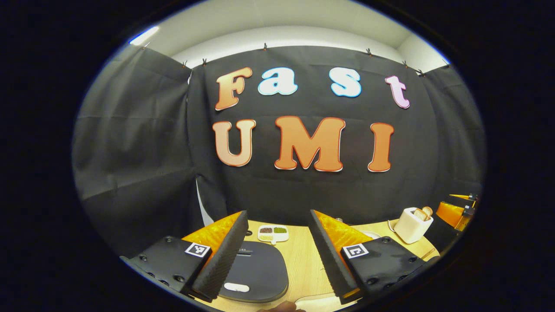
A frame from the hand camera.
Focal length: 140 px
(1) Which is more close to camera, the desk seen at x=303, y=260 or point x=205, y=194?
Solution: The desk seen at x=303, y=260 is closer.
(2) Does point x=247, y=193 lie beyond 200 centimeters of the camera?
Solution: no
